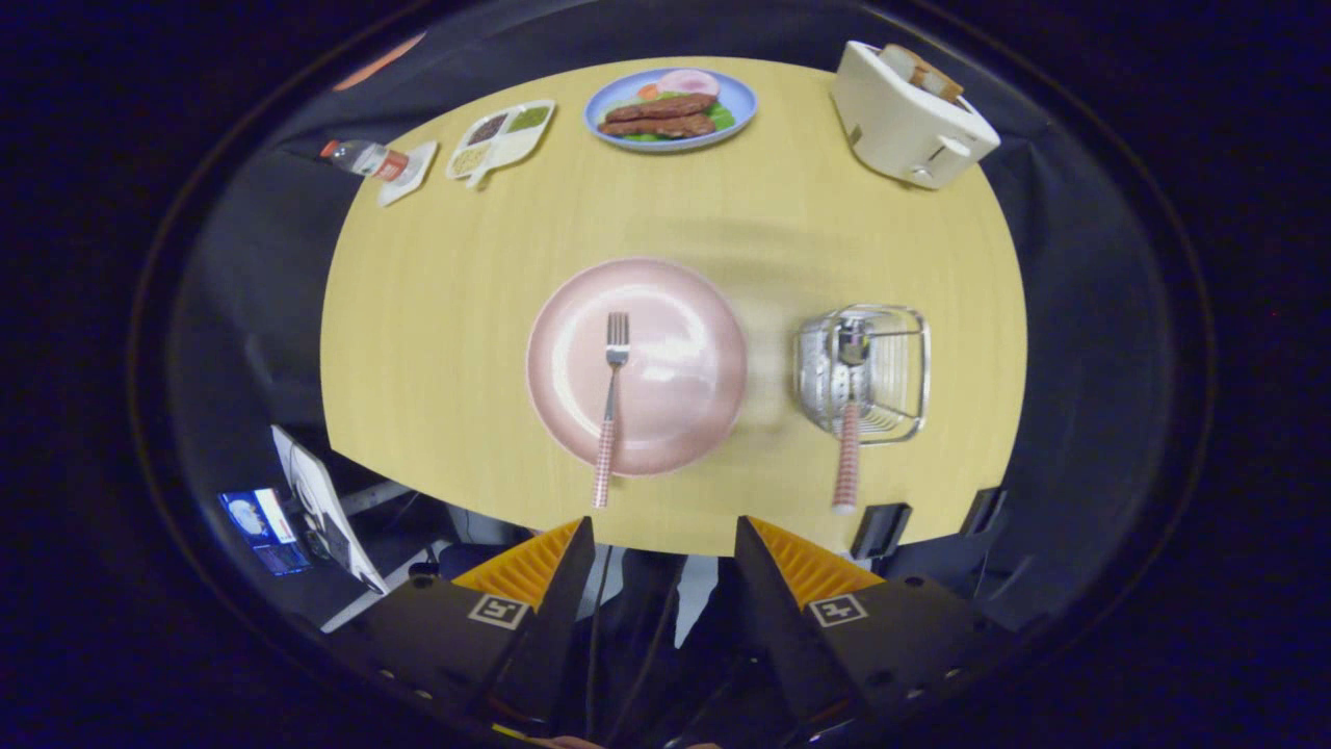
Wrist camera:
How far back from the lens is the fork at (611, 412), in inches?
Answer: Close to 11.3 in.
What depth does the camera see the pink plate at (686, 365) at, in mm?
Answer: About 288 mm from the camera.
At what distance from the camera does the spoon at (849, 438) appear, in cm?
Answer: It's about 17.8 cm away.
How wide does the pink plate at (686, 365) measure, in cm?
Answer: It's about 19.4 cm across.
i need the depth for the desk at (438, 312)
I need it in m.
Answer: Roughly 0.312 m from the viewpoint.
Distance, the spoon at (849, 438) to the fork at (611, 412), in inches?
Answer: Straight line: 7.6 in.
